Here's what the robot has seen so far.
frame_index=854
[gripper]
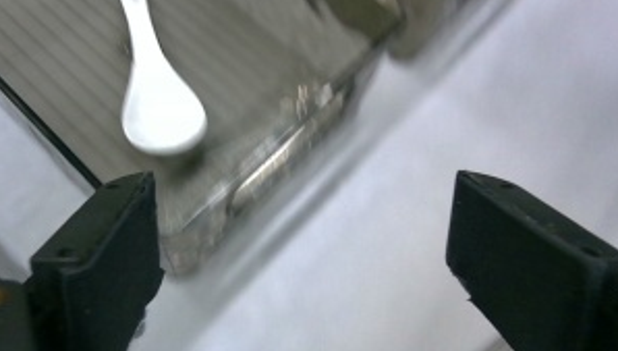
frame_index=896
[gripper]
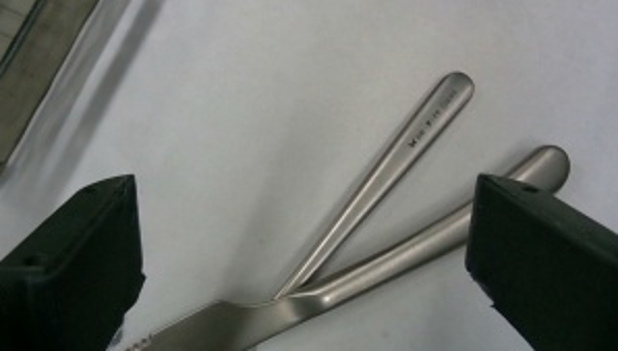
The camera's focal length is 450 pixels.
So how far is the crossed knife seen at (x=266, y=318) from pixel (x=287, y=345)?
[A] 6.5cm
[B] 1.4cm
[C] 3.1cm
[B]
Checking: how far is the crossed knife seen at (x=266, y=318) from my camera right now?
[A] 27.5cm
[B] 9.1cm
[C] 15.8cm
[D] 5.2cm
[C]
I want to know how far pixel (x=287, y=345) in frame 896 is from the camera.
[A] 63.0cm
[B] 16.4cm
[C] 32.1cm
[B]
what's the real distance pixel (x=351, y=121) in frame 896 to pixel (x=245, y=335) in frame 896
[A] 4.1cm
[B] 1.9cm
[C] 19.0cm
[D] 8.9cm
[D]
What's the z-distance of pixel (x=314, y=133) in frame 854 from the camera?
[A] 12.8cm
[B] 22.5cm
[B]
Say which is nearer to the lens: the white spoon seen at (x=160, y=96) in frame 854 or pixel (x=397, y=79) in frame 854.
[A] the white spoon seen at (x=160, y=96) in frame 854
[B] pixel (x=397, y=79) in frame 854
[A]
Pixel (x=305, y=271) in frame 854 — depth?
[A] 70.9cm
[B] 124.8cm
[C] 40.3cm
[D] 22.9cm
[D]
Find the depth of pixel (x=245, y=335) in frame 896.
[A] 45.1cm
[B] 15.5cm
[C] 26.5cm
[B]
